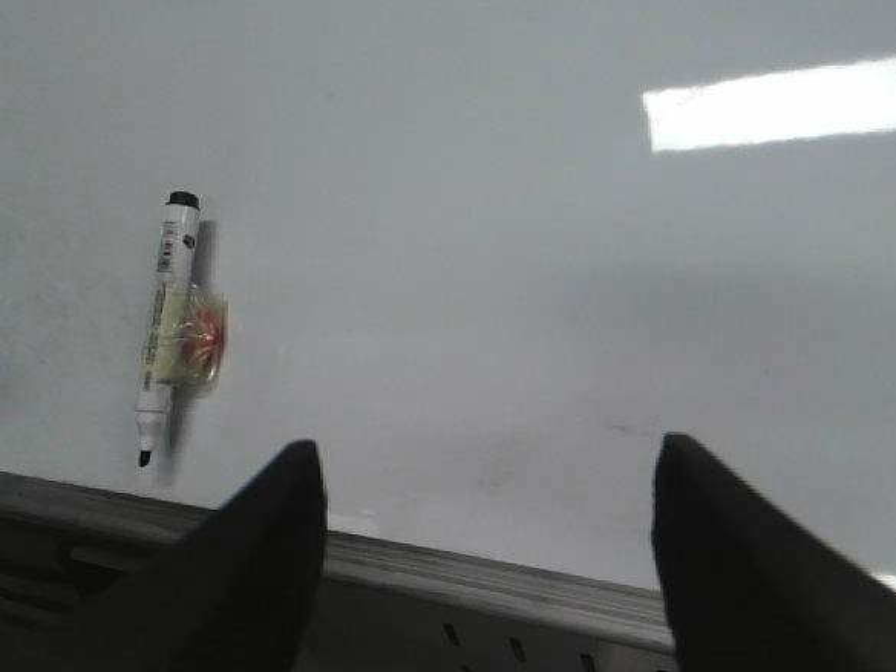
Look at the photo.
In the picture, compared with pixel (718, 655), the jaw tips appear higher.
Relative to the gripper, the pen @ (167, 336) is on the left.
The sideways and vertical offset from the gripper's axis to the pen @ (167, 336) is 154 mm left and 76 mm down.
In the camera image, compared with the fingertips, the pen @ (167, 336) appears higher.
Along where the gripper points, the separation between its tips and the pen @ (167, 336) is 232 mm.
